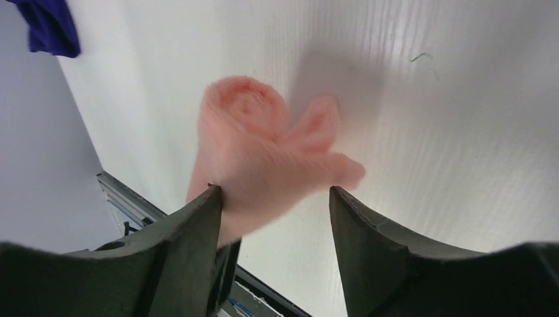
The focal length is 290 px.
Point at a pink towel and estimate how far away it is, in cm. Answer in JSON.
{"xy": [270, 165], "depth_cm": 14.8}
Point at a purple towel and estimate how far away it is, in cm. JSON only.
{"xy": [53, 34], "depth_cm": 40.5}
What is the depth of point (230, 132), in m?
0.147
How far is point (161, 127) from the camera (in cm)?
37.0
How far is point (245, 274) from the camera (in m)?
0.403
